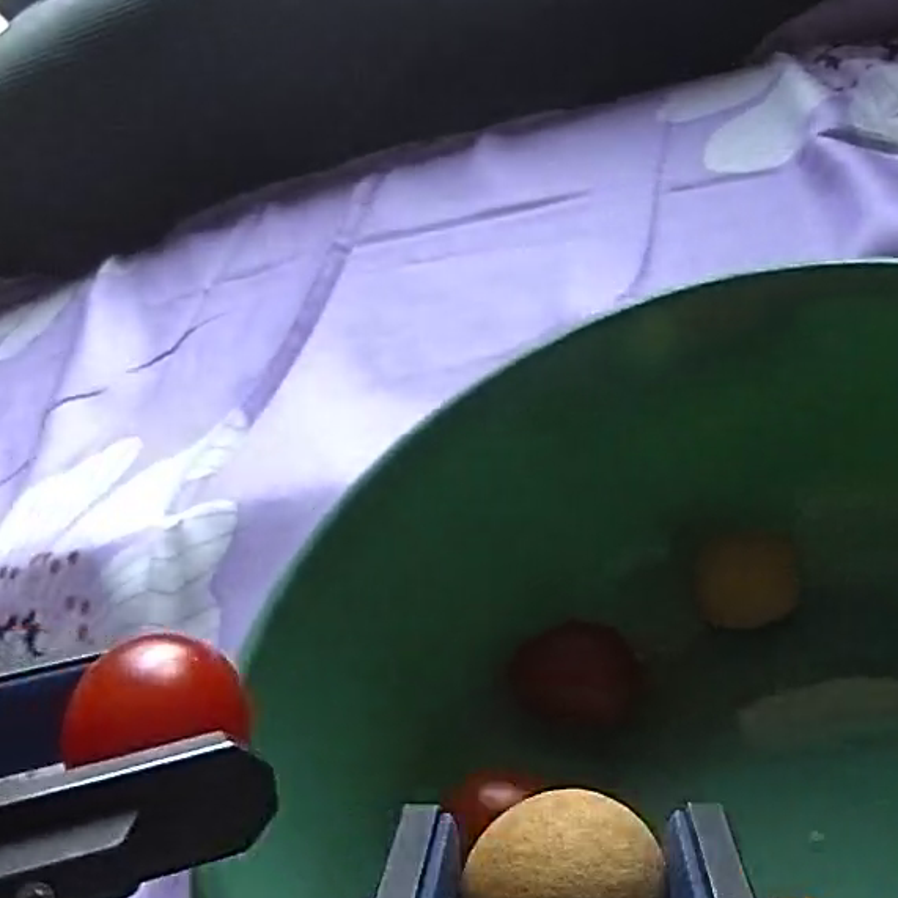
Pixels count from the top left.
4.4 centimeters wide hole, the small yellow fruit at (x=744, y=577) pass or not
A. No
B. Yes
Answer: B
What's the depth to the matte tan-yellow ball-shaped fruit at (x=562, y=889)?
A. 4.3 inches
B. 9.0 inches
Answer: A
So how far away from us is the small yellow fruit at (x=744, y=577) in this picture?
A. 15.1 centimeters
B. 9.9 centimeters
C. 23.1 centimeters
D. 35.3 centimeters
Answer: C
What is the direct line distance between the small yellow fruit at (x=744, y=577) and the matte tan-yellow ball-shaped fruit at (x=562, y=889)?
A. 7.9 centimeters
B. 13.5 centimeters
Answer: B
